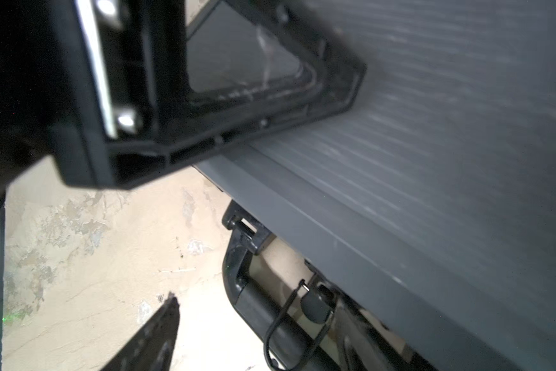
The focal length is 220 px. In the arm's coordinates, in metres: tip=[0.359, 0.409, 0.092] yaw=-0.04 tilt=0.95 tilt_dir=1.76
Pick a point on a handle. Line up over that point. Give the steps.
Handle: at (269, 322)
Where the gripper would land: (281, 310)
Offset right in the picture ≈ -0.008 m
Offset up in the picture ≈ -0.006 m
Picture right, in the arm's axes = (cos(yaw), sin(yaw)) = (cos(-0.04), sin(-0.04)) = (0.999, -0.040)
Picture up, in the arm's axes = (-sin(yaw), cos(yaw)) = (0.040, 0.999)
Move = offset right × picture right + offset up × picture up = -0.008 × (0.999, -0.040) + (-0.006) × (0.040, 0.999) = (-0.008, -0.006) m
New position = tip + move = (0.359, 0.409) + (-0.008, -0.006) = (0.351, 0.403) m
Length of the move = √((-0.008)² + (-0.006)²) = 0.010 m
Already lined up (within 0.02 m)? 0.010 < 0.02, so yes
